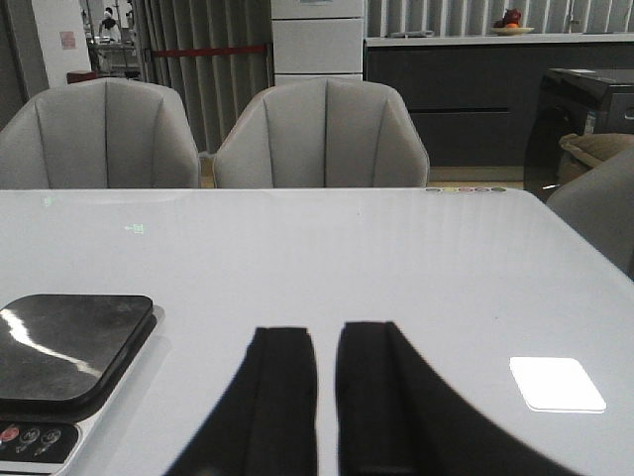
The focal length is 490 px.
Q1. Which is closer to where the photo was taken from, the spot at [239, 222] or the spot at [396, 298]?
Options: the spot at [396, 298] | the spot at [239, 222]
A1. the spot at [396, 298]

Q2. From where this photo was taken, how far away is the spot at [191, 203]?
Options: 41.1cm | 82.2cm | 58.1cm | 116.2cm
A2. 82.2cm

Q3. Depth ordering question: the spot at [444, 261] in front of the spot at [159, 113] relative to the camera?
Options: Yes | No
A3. Yes

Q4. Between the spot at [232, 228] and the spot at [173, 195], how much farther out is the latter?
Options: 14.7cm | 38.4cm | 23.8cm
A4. 14.7cm

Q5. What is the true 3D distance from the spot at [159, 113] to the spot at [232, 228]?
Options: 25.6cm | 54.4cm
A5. 54.4cm

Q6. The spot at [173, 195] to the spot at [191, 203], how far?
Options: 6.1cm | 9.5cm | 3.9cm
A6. 6.1cm

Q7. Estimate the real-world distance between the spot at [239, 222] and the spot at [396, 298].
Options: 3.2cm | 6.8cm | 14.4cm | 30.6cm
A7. 30.6cm

